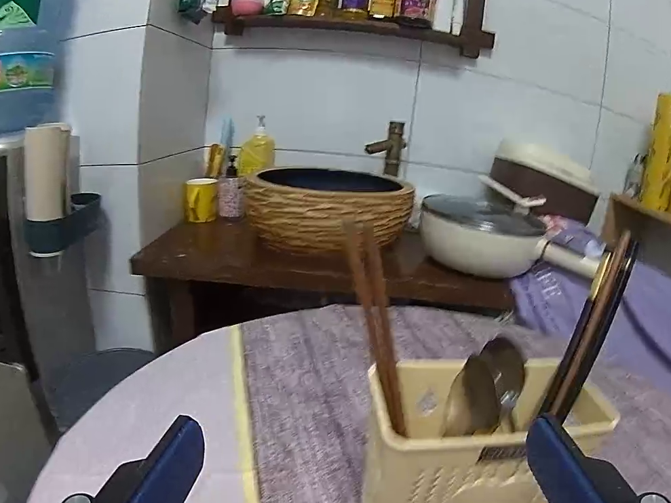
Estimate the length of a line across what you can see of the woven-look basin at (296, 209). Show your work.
True span ≈ 34.2 cm
Edges: (245, 210), (411, 210)
Span in the image = 411 - 245 = 166 px
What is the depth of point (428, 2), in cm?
84.9
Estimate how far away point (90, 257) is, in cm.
81.3
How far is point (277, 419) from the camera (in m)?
0.396
